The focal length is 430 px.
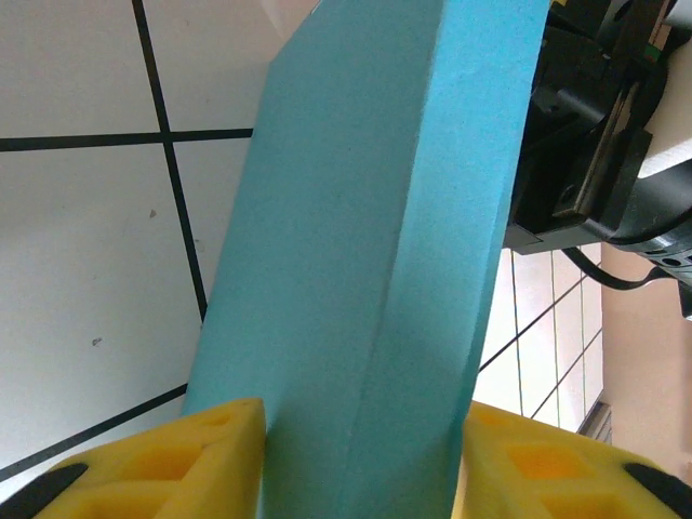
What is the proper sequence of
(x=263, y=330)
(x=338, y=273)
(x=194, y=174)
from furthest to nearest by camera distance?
(x=194, y=174)
(x=263, y=330)
(x=338, y=273)

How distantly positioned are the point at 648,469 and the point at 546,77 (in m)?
0.099

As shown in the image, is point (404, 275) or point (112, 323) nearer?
point (404, 275)

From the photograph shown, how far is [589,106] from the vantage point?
118 millimetres

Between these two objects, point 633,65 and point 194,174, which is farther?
point 194,174

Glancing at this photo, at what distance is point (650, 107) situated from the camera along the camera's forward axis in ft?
0.396

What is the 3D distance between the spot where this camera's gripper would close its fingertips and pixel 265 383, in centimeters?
2.6

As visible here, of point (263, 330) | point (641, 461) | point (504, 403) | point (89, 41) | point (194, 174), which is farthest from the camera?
point (504, 403)

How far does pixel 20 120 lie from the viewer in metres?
0.133

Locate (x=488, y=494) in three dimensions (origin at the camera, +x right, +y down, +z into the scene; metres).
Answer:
(0.022, 0.035, 0.063)

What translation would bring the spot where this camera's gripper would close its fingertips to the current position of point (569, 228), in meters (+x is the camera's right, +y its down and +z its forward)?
(0.064, -0.044, 0.029)

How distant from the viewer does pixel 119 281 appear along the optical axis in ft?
0.511

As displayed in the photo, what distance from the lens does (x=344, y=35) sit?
0.122 m

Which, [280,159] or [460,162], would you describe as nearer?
[460,162]

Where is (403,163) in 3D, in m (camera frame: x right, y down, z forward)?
(0.011, -0.018, 0.079)

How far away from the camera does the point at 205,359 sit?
0.536 feet

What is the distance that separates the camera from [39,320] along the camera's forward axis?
0.139 meters

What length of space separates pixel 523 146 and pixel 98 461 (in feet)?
0.467

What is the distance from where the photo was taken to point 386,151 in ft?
0.279

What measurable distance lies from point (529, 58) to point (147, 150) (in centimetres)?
13.5

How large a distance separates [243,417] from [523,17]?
0.095 metres

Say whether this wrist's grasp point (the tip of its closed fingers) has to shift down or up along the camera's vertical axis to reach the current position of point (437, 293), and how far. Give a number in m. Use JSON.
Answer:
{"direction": "up", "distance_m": 0.028}

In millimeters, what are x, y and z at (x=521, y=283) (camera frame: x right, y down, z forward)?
(172, 21, 413)

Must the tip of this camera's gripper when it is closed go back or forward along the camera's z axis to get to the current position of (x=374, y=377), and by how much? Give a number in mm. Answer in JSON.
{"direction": "back", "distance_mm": 21}

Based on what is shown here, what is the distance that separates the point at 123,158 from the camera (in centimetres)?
15.5

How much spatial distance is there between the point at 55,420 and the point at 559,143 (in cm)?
18.9

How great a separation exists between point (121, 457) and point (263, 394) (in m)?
0.044
